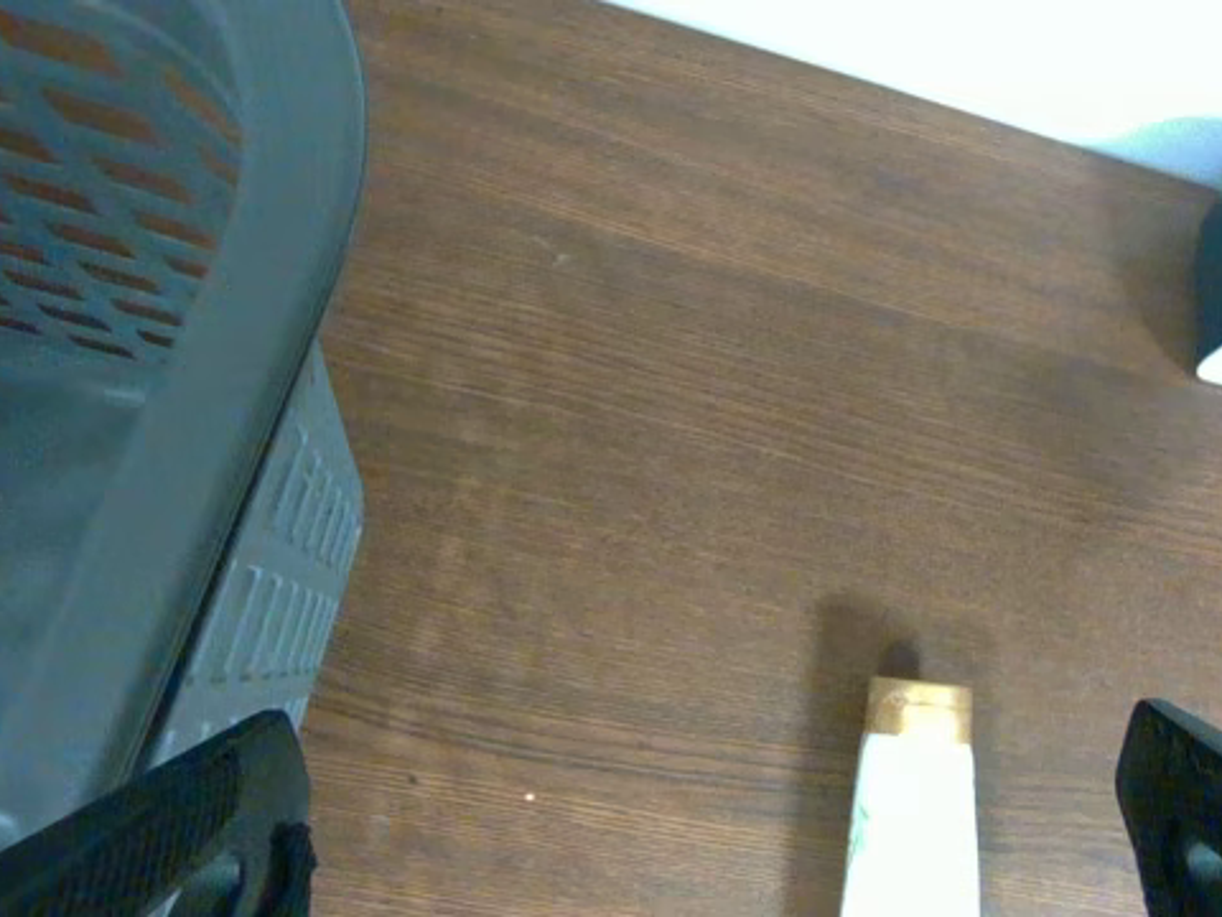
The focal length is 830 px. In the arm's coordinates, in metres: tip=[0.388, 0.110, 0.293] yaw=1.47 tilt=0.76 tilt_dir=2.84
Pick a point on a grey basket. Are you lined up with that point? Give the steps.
Grey basket: pixel (136, 128)
Going straight down, the gripper lands at: (592, 714)
Error right in the picture ~ -0.130 m
Error up in the picture ~ 0.141 m
Picture right, in the arm's axes = (cos(yaw), sin(yaw)) = (cos(1.47), sin(1.47)) = (0.101, 0.995)
Picture up, in the arm's axes = (-sin(yaw), cos(yaw)) = (-0.995, 0.101)
Move = error right * picture right + error up * picture up = -0.130 * (0.101, 0.995) + 0.141 * (-0.995, 0.101) = (-0.153, -0.115) m
New position = tip + move = (0.388, 0.110) + (-0.153, -0.115) = (0.235, -0.005) m
Length of the move = sqrt((-0.153)**2 + (-0.115)**2) = 0.191 m
Lined up (within 0.02 m)? 0.191 >= 0.02, so no
